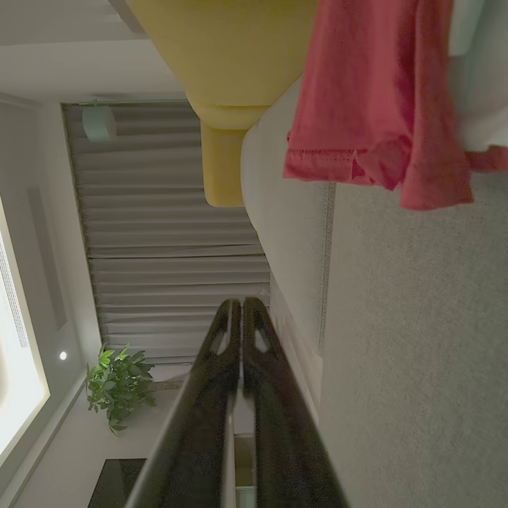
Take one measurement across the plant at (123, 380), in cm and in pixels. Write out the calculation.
True size ≈ 74.0 cm
Edge pixels: (89, 408), (146, 363)
Size in pixels = √((146 − 89)² + (408 − 363)²) = 73 px
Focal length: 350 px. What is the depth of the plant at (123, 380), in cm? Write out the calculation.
Depth = focal length × true size / size in pixels = 350 × 74.0 / 73 = 354.8 cm
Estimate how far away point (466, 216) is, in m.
0.163
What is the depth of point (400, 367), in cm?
22.5
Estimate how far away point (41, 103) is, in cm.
319.2
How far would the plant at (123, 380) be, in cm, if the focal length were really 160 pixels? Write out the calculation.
Depth = focal length × true size / size in pixels = 160 × 74.0 / 73 = 162.2 cm
